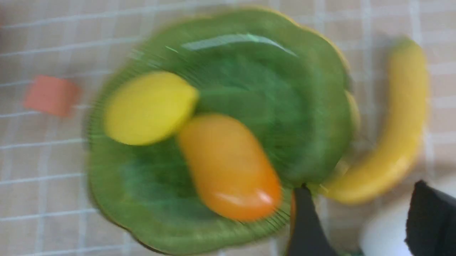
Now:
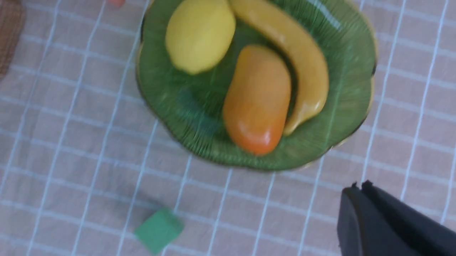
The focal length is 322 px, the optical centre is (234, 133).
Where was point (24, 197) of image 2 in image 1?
out of view
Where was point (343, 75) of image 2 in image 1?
[318, 101]
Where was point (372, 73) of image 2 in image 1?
[346, 86]
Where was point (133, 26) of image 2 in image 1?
[77, 132]
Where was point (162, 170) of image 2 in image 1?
out of view
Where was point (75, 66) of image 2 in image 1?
[32, 196]
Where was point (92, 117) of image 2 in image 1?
[63, 246]
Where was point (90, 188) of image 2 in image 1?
out of view
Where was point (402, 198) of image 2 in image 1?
hidden
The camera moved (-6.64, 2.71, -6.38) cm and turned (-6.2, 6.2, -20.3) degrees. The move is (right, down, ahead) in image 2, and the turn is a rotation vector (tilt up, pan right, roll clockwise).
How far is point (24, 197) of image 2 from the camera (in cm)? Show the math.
Same point in image 1: out of view, so can't triangulate
Depth by eye ≈ 37.5 cm
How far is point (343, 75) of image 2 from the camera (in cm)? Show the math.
Same point in image 1: (318, 101)
Lens distortion: small
With the camera's turn undone = (318, 101) rotated by (6.2, -6.2, 20.3) degrees = (295, 92)
Disparity in x = 295 − 343 = -48 px
Pixels from centre = 295 − 234 = 61 px
Depth = (focal length × move right − pixels from centre × move ahead) / disparity = (322 × (-6.64) − 61 × (-6.38)) / (-48) = (-2138.08 − (-389.18)) / (-48) = -1748.9 / (-48) = 36.4 cm
